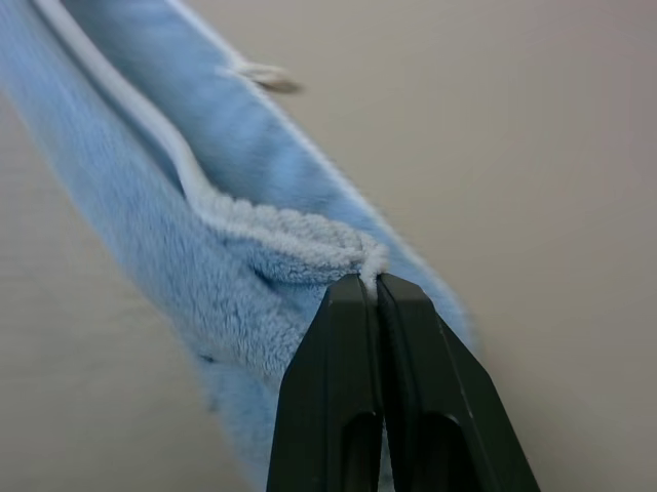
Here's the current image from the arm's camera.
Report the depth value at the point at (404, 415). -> 62 mm
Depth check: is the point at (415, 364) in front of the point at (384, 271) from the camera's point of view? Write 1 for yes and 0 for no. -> 1
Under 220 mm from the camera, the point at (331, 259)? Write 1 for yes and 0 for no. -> 1
